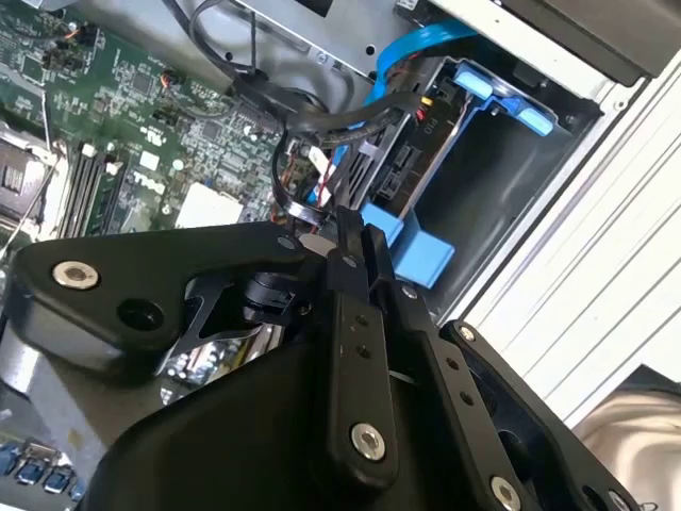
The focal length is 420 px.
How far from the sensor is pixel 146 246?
86mm

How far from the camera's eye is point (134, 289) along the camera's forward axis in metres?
0.075

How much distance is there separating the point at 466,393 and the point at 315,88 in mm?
286

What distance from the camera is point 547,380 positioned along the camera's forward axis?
0.435 metres

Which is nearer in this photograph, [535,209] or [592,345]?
[535,209]

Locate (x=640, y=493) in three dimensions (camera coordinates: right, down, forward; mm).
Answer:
(431, 343, 598)

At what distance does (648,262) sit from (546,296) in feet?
0.300

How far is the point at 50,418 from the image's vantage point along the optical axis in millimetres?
67

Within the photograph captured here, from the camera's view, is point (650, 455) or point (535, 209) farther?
point (650, 455)

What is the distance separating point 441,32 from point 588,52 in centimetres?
5.7

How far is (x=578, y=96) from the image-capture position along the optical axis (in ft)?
0.560

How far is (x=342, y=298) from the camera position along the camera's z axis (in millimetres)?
98

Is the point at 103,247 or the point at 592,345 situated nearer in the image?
the point at 103,247

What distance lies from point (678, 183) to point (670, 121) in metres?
0.053

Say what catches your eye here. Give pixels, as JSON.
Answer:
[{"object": "blue data cable", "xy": [408, 42]}]

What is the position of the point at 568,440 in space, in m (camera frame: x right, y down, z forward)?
(0.050, 0.041, 0.091)

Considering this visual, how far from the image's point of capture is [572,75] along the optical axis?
6.49 inches

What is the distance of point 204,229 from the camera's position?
0.101 metres
